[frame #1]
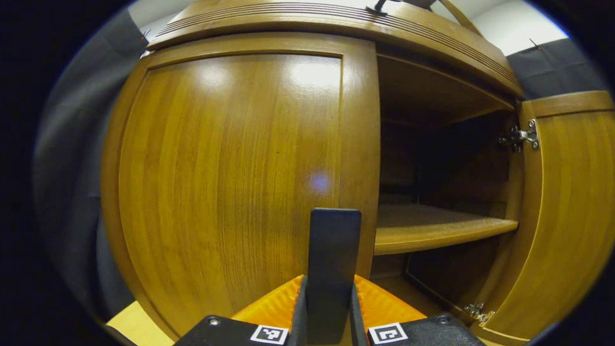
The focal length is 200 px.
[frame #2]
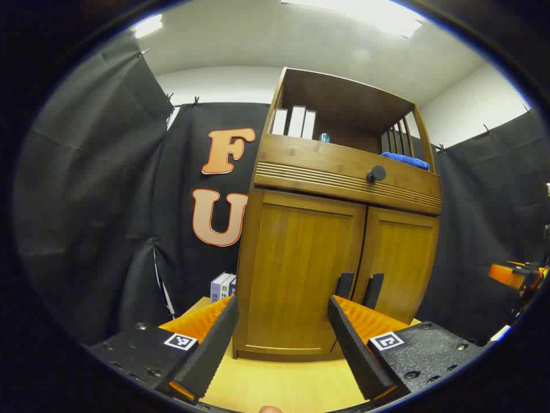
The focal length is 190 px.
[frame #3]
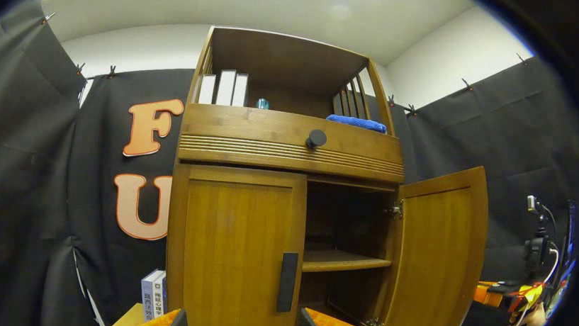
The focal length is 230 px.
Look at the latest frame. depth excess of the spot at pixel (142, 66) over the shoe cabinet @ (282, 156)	55 centimeters.
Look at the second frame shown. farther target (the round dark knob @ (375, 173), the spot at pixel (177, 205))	The spot at pixel (177, 205).
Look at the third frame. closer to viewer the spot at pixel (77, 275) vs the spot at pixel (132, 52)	The spot at pixel (77, 275).
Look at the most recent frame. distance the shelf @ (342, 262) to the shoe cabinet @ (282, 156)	34 centimeters.
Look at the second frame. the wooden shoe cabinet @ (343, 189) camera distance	41 centimeters.
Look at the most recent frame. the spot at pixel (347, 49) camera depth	79 centimeters.
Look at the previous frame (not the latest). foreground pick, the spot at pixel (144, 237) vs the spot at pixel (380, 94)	The spot at pixel (380, 94).
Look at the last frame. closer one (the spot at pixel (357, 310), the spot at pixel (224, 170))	The spot at pixel (224, 170).
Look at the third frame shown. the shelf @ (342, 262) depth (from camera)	52 centimeters.
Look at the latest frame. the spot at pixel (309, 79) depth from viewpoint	98 centimeters.
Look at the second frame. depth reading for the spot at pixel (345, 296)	35 centimeters.
